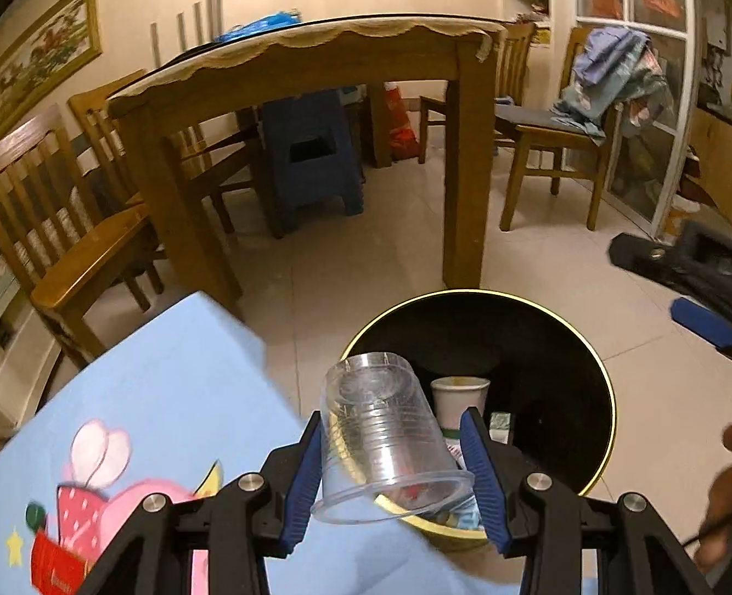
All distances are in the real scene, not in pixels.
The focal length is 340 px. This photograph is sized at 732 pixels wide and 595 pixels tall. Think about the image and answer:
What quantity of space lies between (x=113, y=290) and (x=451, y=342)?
169.8 centimetres

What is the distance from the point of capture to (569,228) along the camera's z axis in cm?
122.7

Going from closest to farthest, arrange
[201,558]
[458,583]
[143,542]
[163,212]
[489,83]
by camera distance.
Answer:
1. [143,542]
2. [458,583]
3. [201,558]
4. [489,83]
5. [163,212]

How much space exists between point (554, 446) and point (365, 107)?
1.876 meters

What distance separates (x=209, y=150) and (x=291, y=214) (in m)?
0.472

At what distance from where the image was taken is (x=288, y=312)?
40.97 inches

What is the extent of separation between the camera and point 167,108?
521 mm

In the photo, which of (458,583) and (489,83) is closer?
(458,583)

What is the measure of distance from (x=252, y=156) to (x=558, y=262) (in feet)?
4.001

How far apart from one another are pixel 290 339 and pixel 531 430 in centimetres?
73.2

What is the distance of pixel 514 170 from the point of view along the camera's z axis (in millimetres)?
1076

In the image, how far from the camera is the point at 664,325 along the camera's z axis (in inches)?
30.07

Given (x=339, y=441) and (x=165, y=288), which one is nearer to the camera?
(x=339, y=441)

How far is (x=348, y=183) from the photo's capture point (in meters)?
1.361

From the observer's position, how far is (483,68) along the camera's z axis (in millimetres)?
570

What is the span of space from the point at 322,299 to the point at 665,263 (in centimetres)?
99.9

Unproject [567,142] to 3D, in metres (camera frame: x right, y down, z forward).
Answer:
(0.702, -0.583, 0.962)

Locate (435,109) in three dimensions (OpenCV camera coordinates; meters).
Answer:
(0.337, -0.989, 1.529)

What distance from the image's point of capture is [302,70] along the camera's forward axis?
543 millimetres

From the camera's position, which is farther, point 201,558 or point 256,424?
point 256,424

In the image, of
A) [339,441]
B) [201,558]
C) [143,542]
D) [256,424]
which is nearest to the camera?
[143,542]

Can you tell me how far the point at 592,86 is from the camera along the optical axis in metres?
0.841

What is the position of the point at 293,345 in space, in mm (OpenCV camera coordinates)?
(-207, 133, 930)
